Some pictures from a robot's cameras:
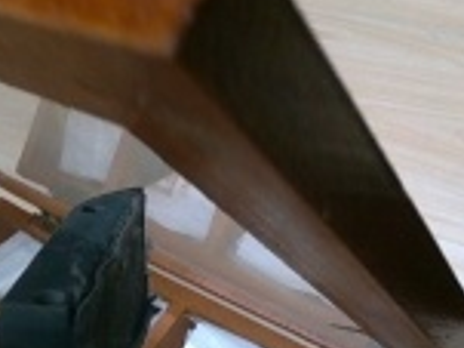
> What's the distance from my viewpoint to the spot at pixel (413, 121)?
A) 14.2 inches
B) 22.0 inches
A
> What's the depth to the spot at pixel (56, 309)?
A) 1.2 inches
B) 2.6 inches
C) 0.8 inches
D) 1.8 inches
B
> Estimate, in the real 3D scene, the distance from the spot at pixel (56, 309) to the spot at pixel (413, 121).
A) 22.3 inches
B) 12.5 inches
B
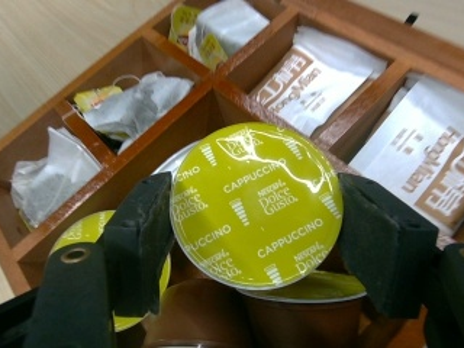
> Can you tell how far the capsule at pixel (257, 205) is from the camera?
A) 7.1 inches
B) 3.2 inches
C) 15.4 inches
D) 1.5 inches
B
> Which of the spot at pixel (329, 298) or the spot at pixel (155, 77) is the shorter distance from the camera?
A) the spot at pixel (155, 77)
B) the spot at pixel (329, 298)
B
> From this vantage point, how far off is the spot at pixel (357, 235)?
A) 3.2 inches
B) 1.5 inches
A
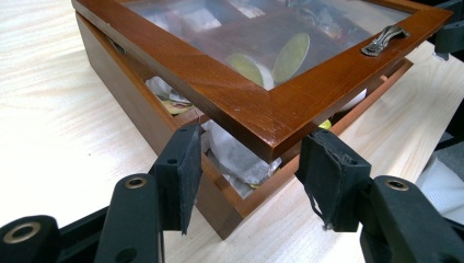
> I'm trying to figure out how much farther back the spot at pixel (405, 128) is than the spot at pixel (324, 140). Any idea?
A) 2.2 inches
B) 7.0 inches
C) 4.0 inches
B
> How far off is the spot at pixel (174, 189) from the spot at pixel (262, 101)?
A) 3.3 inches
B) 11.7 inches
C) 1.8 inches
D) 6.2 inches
C
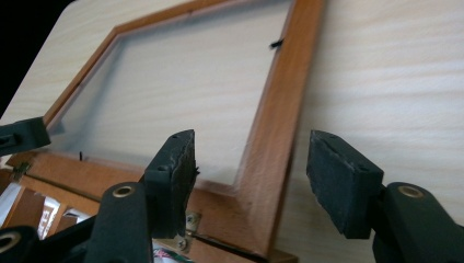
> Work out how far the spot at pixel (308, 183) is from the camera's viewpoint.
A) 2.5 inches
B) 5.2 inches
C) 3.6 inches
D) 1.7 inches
B
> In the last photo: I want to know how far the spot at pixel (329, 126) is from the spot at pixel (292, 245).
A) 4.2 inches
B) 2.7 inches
B
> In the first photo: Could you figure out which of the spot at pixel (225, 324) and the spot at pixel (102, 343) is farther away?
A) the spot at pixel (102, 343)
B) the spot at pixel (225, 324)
B
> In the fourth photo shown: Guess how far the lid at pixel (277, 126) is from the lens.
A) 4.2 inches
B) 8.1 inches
A
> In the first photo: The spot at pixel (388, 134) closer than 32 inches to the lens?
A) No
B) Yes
B
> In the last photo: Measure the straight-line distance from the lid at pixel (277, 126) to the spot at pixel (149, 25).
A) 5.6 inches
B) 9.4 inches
B
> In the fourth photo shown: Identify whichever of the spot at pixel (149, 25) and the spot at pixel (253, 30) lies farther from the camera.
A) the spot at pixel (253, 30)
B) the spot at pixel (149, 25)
B
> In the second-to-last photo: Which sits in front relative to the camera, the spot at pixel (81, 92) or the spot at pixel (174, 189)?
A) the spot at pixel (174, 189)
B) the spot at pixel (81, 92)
A
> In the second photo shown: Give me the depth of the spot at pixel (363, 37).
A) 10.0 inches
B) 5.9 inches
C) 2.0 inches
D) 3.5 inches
B
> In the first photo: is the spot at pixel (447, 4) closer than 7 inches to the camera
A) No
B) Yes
A
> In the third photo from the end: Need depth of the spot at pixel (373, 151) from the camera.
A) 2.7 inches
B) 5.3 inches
B
